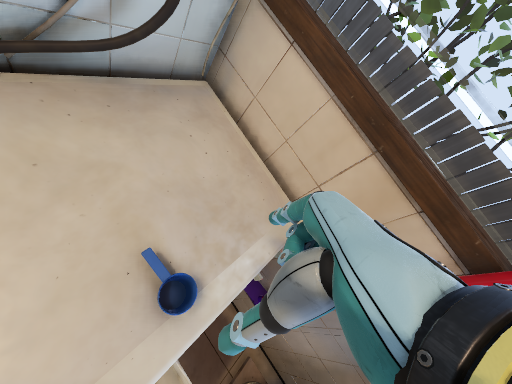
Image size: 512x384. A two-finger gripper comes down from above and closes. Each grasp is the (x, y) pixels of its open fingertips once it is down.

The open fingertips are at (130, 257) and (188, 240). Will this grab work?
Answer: No

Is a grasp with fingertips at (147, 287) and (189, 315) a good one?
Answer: Yes

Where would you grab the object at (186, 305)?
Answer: [[151, 314], [186, 271]]

